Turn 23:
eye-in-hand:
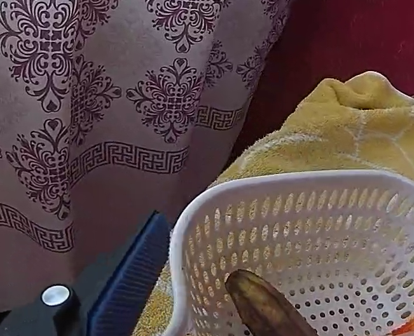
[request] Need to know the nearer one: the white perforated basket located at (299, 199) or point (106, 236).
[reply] Of point (106, 236) and the white perforated basket located at (299, 199), the one nearer the lens is the white perforated basket located at (299, 199).
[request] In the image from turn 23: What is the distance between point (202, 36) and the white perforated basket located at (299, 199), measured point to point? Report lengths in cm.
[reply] distance from point (202, 36) to the white perforated basket located at (299, 199) is roughly 37.7 centimetres
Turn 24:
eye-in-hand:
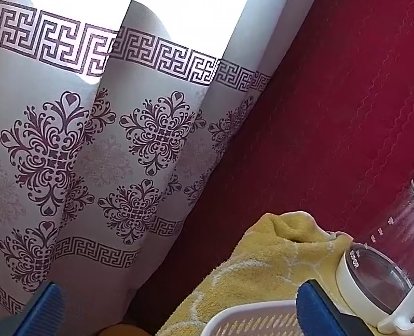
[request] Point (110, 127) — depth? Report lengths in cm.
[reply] Relative to the camera, point (110, 127) sits at a depth of 50.0 centimetres.
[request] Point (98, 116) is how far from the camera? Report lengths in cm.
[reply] Point (98, 116) appears at a camera distance of 47.5 centimetres.
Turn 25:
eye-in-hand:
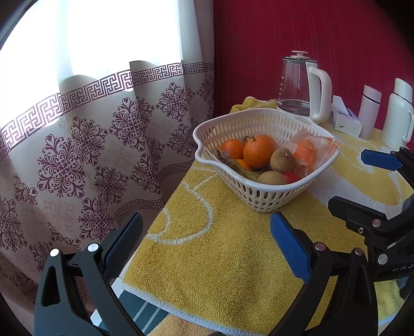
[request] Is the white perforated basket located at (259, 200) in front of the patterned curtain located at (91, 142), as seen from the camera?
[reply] Yes.
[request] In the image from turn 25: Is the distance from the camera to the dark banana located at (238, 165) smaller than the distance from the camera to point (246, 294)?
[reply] No.
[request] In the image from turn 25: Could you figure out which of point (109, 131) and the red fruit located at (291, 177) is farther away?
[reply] Out of point (109, 131) and the red fruit located at (291, 177), the one further from the camera is point (109, 131).
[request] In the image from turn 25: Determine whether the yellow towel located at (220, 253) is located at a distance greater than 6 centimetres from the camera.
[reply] Yes.
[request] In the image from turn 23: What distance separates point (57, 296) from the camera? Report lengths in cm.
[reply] The camera is separated from point (57, 296) by 8.3 centimetres.
